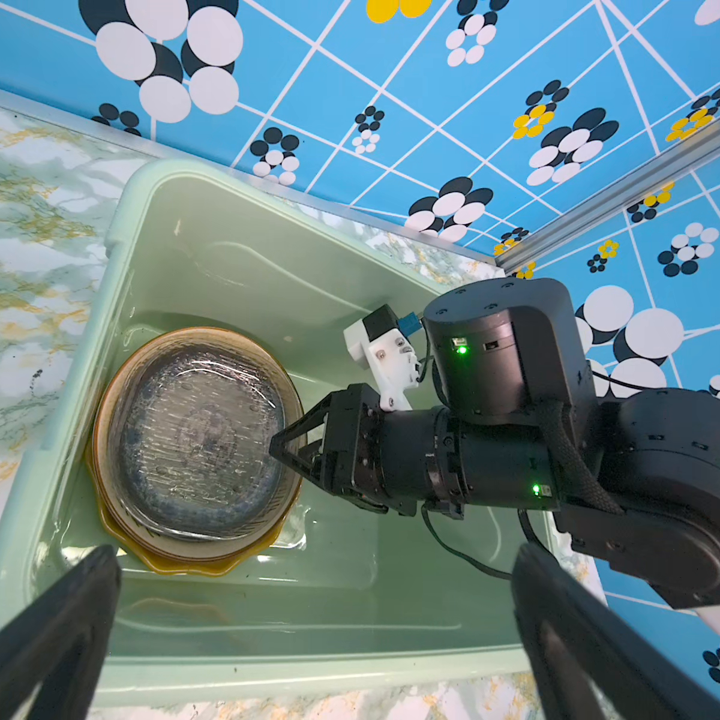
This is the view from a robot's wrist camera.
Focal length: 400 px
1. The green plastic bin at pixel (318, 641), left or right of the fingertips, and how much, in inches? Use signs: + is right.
+0.2
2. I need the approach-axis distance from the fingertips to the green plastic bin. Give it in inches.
2.5
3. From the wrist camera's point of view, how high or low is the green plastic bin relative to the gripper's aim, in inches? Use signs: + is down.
+5.8
